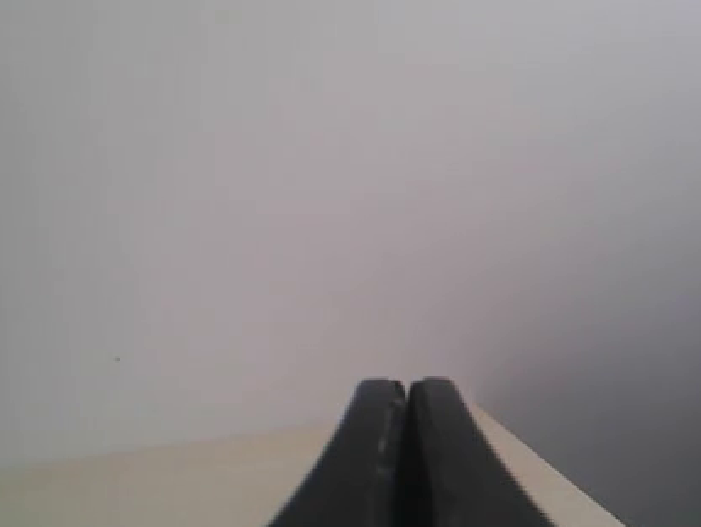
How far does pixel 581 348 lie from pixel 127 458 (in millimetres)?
433

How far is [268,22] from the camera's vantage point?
0.65 metres

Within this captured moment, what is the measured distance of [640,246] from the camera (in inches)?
31.98

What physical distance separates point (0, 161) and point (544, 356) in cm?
51.1

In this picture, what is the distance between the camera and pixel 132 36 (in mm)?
627

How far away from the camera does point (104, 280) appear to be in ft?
2.21

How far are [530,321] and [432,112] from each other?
0.757 ft

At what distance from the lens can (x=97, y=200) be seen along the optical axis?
25.80 inches

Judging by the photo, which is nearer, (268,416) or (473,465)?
(473,465)

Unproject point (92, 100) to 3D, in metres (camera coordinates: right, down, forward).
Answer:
(-0.192, -0.122, 0.633)

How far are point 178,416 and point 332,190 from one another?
0.754ft

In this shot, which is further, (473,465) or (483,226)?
(483,226)

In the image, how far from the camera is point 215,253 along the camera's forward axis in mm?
694

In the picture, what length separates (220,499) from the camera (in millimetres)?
650

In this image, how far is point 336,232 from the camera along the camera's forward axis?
28.30 inches

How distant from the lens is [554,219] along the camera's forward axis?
0.78 meters

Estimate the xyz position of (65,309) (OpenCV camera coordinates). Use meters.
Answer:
(-0.221, 0.035, 0.673)

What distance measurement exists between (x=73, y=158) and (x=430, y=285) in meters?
0.32

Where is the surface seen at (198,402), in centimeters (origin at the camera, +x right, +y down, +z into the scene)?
(-12.8, 11.7, 72.8)

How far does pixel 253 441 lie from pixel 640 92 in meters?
0.47
